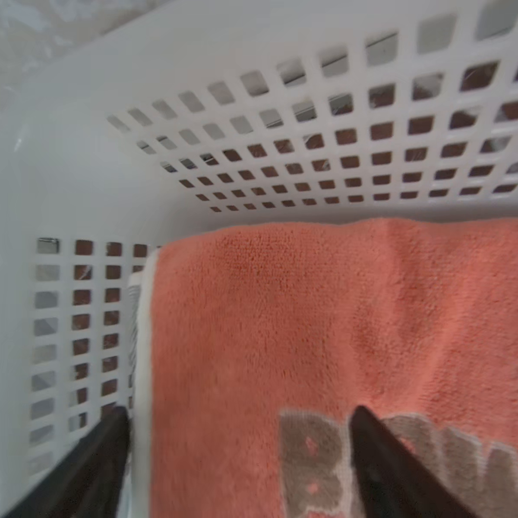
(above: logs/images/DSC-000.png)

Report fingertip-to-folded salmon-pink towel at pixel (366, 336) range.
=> approx 2.6 in
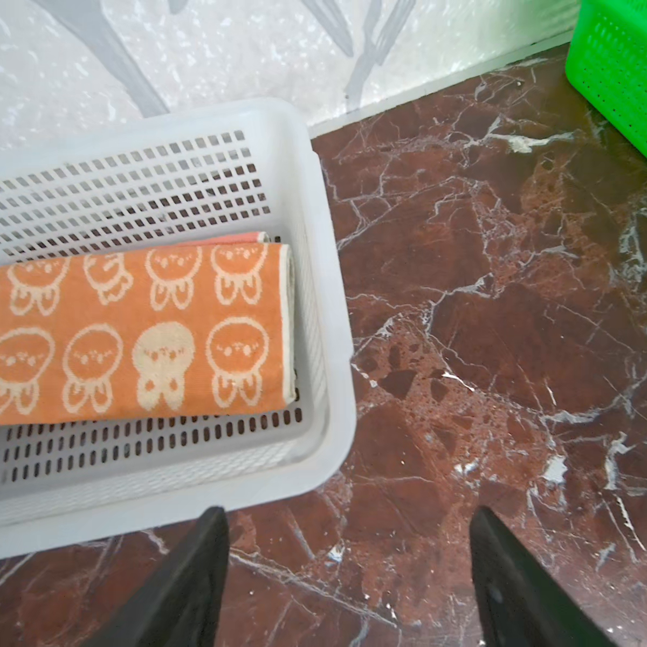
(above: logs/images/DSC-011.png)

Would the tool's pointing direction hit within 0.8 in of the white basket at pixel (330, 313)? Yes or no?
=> yes
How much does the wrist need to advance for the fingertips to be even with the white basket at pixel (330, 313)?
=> Approx. 5.2 in.
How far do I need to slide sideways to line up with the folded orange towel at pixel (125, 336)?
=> It's 7.1 in left.
